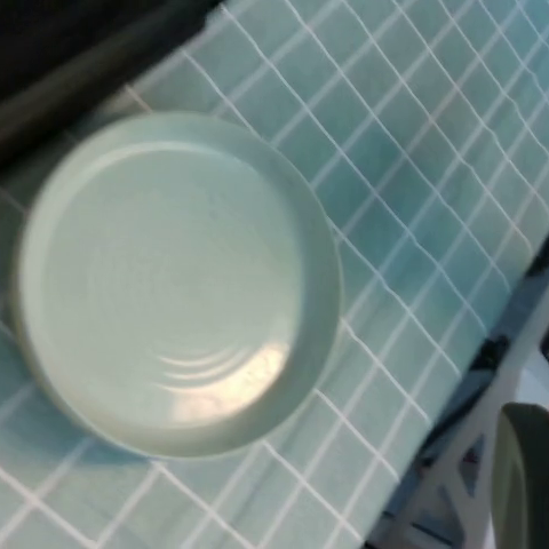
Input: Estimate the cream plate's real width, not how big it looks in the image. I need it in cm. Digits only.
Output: 19.6
